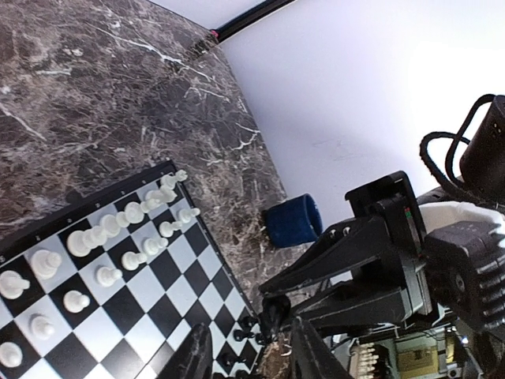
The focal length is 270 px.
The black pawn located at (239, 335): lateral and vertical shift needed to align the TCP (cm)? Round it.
left: 1 cm; down: 19 cm
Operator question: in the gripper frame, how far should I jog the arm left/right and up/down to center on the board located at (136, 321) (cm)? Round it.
left: 9 cm; down: 9 cm
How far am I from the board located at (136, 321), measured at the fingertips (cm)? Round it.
15 cm
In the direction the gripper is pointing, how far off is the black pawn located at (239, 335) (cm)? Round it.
14 cm
